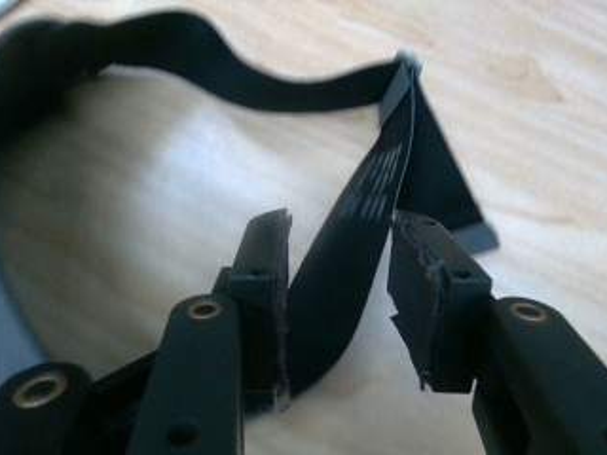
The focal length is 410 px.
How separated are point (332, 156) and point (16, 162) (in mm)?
124

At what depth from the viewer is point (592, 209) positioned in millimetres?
180

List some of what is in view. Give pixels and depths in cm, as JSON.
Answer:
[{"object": "strap", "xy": [372, 190], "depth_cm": 15.0}]

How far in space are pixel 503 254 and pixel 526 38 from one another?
0.121 metres

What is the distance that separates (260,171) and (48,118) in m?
0.088

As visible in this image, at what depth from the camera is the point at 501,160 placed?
18.4 cm

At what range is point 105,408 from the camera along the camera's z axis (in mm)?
60

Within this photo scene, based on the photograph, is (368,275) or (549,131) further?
(549,131)

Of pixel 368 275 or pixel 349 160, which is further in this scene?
pixel 349 160

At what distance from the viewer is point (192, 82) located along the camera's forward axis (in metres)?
0.176

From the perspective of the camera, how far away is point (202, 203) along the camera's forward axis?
0.160m

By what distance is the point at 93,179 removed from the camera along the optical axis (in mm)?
158

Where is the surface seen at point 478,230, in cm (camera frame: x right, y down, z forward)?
(6.1, 0.1, 14.4)

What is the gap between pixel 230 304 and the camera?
0.072 m

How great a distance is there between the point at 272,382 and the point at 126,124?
133 mm

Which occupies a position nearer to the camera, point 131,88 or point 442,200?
point 442,200

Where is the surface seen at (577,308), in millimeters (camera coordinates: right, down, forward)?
(108, 32, 163)

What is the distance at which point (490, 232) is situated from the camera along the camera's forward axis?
0.145 metres
